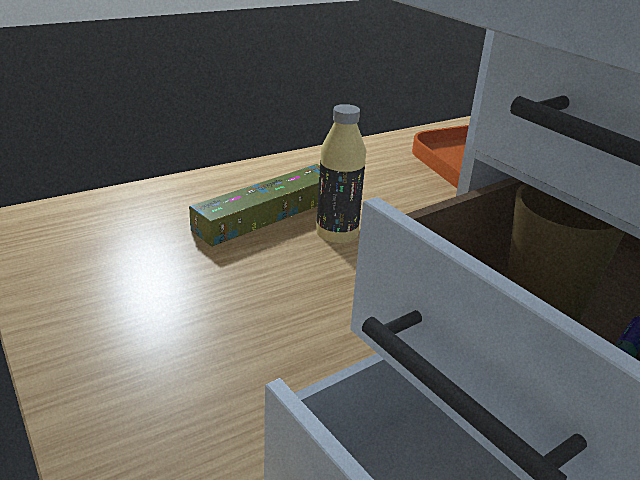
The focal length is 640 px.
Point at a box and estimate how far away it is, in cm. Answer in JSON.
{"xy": [255, 206], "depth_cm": 79.6}
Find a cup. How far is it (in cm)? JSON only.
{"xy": [559, 250], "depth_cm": 40.5}
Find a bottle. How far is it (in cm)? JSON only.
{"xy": [341, 177], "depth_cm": 75.1}
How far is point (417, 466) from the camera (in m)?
0.501
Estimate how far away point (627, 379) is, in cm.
28.0
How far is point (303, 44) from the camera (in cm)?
461.3
